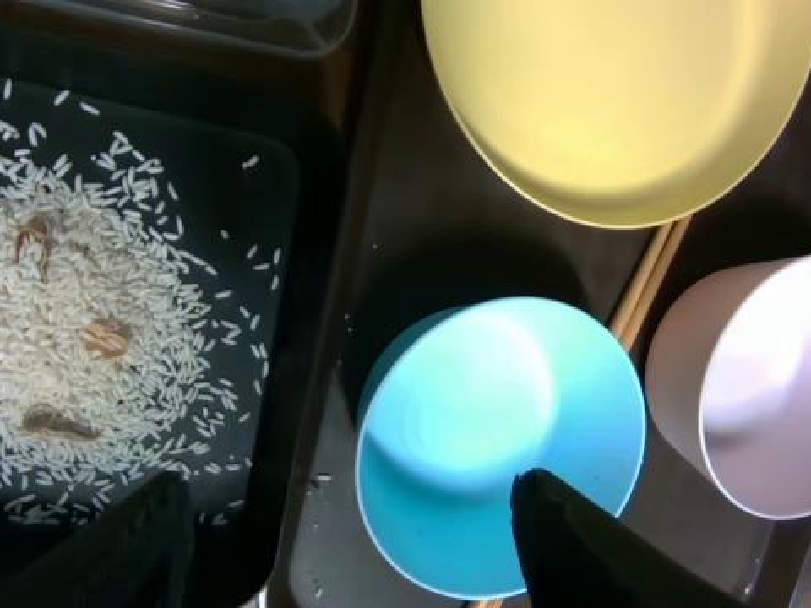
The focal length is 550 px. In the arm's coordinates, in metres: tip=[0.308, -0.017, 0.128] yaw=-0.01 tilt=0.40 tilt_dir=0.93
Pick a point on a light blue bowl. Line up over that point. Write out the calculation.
Light blue bowl: at (500, 396)
Going straight down, the gripper lands at: (265, 343)
Gap right in the image ≈ 0.105 m
Gap up in the image ≈ -0.028 m
Image right, in the arm's axes = (cos(yaw), sin(yaw)) = (cos(-0.01), sin(-0.01)) = (1.000, -0.010)
Image up, in the arm's axes = (-sin(yaw), cos(yaw)) = (0.010, 1.000)
Move = gap right × image right + gap up × image up = 0.105 × (1.000, -0.010) + (-0.028) × (0.010, 1.000) = (0.105, -0.029) m
New position = tip + move = (0.308, -0.017) + (0.105, -0.029) = (0.413, -0.046) m
Length of the move = √(0.105² + (-0.029)²) = 0.109 m
Lined up already (within 0.02 m)? 0.109 ≥ 0.02, so no
